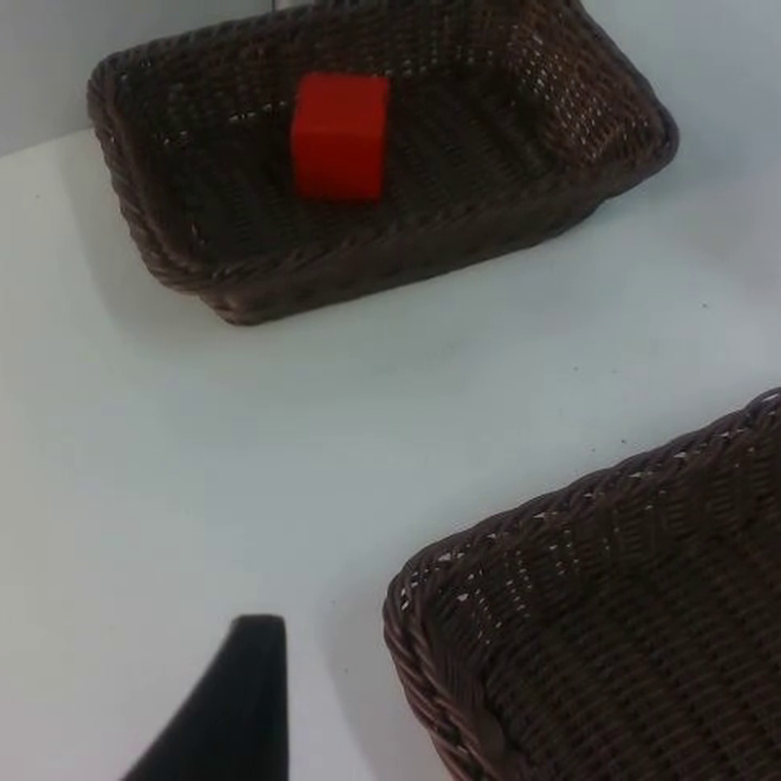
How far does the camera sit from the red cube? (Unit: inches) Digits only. 21.2
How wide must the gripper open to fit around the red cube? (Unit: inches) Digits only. 2.0
